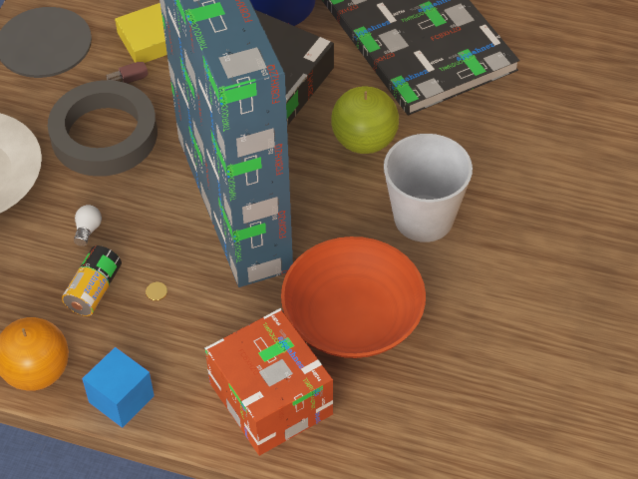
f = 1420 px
Input: Need depth of the bulb at (86,224) from the camera. No need to be exact.
Output: 1.4 metres.
Input: For this image, determine the depth of point (144,461). No need to be exact.
Output: 1.3 metres.
Input: I need to know if the battery at (92,280) is closer than 0.8 metres to the camera.
Output: No.
